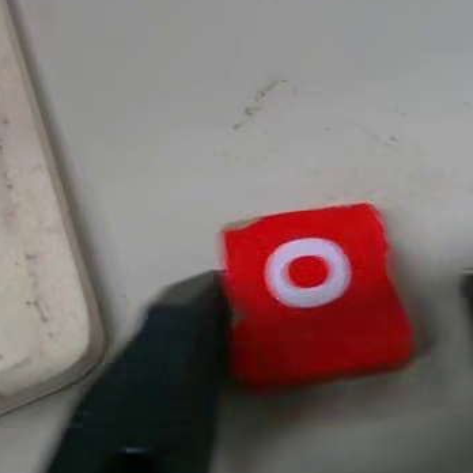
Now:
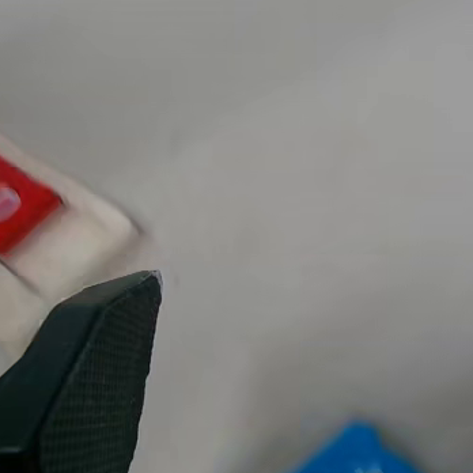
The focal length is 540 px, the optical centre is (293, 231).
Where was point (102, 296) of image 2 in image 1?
on the gripper
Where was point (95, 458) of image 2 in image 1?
on the gripper
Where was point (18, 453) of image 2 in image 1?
on the gripper
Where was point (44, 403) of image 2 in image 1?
on the gripper
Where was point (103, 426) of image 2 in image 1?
on the gripper
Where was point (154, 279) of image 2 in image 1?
on the gripper
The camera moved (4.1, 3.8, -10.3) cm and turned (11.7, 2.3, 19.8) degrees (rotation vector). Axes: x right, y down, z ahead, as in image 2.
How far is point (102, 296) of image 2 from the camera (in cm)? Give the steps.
Same point in image 1: it moves with the camera, so can't triangulate
Estimated depth: about 8.1 cm
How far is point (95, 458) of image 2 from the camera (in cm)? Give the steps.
Same point in image 1: it moves with the camera, so can't triangulate
Estimated depth: about 6.8 cm
